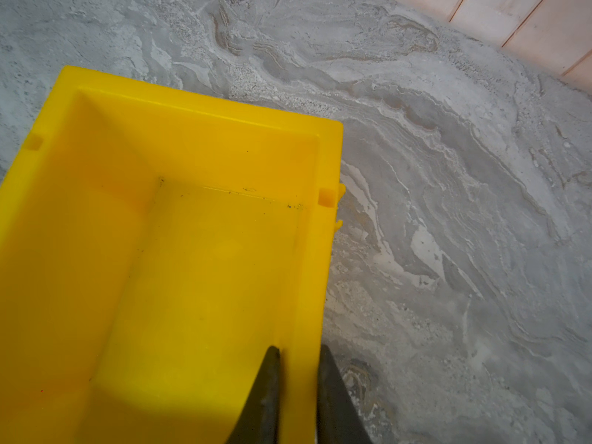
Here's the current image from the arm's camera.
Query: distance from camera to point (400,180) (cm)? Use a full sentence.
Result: Seen from the camera, point (400,180) lies at a depth of 19.2 centimeters.
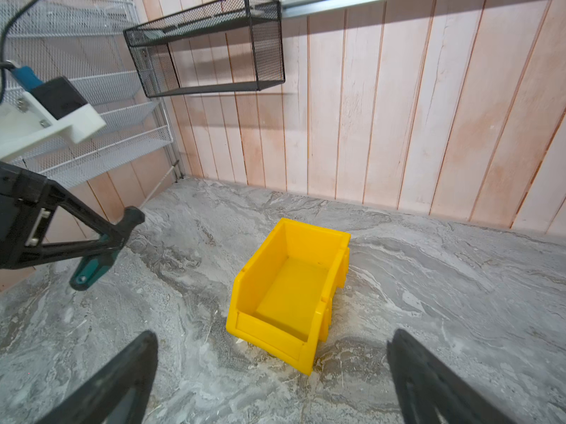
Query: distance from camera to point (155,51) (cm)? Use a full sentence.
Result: Seen from the camera, point (155,51) lies at a depth of 61.2 centimeters.
